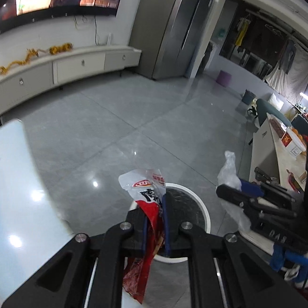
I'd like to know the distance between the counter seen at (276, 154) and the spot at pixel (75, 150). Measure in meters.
1.107 meters
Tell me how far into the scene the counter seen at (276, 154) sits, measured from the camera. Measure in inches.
21.2 inches
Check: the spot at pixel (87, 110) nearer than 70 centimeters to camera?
no
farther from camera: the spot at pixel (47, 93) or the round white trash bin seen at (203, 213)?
the spot at pixel (47, 93)
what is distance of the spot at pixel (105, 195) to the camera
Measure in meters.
0.640 meters
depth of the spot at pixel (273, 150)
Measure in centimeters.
69.0 centimeters
